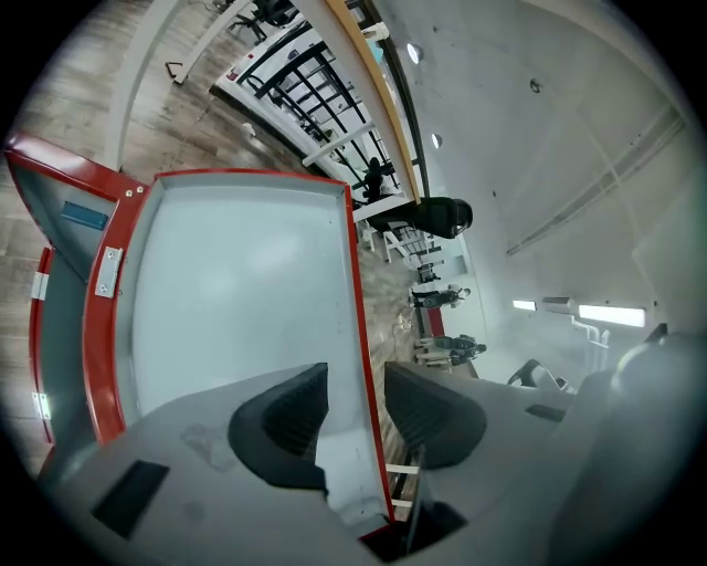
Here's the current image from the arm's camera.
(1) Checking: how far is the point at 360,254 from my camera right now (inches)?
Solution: 76.2 in.
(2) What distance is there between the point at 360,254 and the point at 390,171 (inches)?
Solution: 37.1 in.
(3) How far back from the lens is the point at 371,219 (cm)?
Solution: 133.1 cm.
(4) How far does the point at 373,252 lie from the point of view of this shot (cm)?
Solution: 243.4 cm.
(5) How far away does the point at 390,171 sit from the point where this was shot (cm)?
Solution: 128.2 cm.
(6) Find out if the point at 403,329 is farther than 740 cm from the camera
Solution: No.
